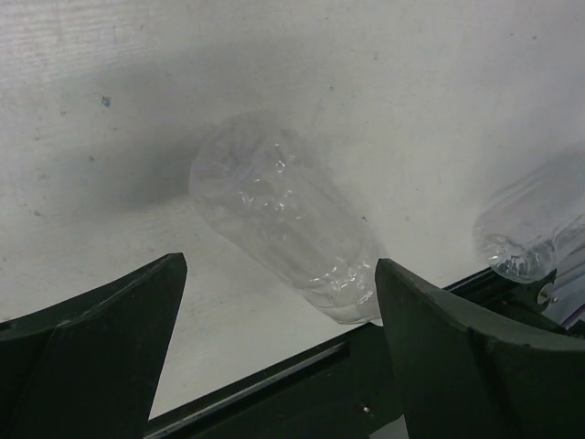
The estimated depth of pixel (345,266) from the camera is 11.3 inches.
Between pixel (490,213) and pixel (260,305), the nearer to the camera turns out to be pixel (260,305).
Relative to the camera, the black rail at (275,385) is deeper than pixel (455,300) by 8.3 inches.
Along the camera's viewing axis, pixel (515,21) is 10.7 inches out.
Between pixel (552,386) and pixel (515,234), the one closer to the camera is pixel (552,386).
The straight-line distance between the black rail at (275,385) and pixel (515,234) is 10.6 inches.
